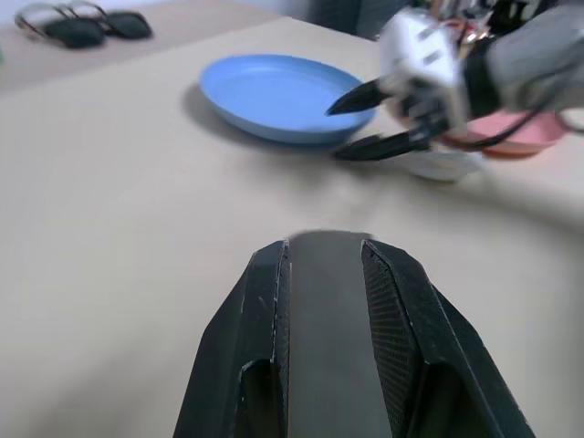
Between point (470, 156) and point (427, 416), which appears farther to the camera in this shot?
point (470, 156)

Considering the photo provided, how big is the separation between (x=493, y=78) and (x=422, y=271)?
23.9 cm

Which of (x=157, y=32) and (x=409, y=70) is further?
(x=157, y=32)

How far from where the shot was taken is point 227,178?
0.29m

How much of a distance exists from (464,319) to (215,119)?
338 mm

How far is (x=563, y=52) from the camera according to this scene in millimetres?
230

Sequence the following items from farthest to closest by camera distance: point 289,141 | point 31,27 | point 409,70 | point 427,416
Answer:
point 31,27 > point 289,141 > point 409,70 > point 427,416

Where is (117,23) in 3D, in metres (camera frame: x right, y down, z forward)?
(-0.250, -0.282, 0.506)

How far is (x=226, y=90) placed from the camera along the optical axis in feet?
1.31

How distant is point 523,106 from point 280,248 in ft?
0.85

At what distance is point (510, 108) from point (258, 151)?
20.3cm

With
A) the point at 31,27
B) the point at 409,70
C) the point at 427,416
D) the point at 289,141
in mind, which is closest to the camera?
the point at 427,416

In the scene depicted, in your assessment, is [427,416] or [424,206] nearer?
[427,416]

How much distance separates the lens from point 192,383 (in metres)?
0.06

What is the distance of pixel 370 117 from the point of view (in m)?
0.36

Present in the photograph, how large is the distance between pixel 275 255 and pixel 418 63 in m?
0.21

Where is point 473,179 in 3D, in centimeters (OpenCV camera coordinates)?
(17.0, -3.9, 33.7)

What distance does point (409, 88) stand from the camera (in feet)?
0.83

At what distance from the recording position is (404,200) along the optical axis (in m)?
0.30

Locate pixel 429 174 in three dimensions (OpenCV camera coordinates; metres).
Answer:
(0.124, -0.042, 0.327)

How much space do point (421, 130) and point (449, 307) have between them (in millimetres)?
227

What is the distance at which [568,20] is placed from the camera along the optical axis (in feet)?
0.75

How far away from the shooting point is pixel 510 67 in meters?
0.25
